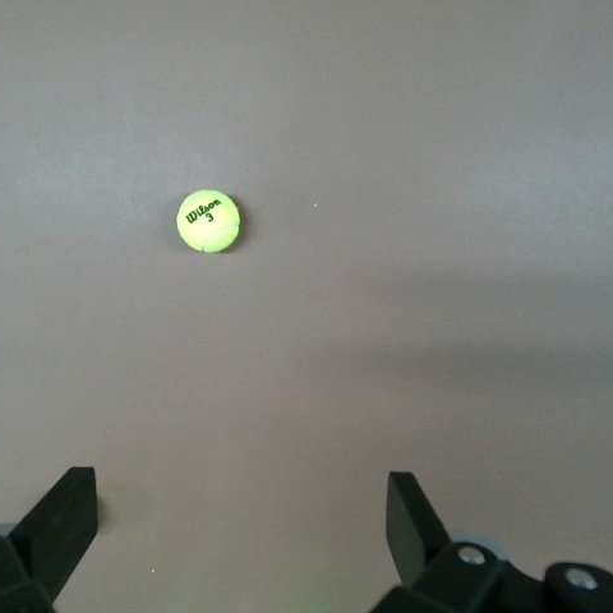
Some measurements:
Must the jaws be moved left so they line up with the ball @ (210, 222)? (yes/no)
yes

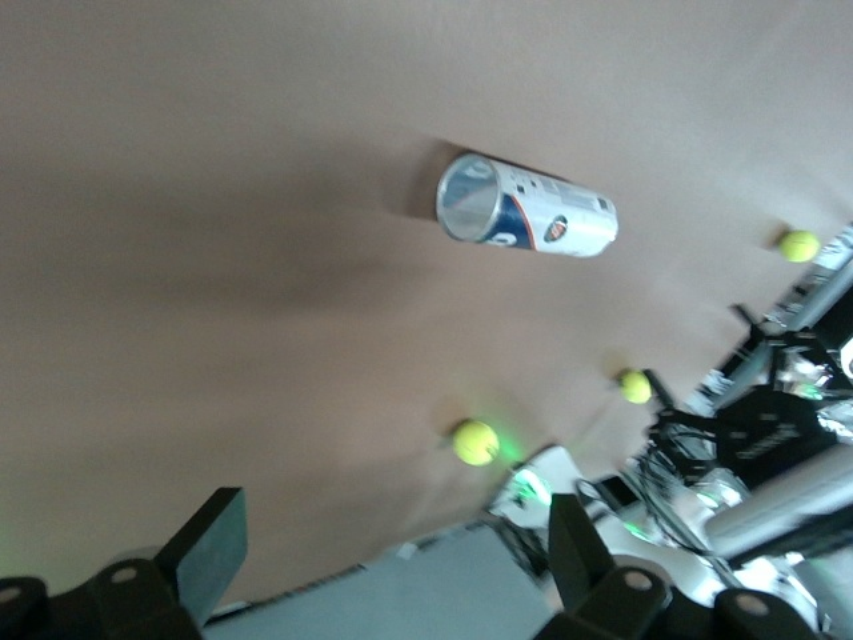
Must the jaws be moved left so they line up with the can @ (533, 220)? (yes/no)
no

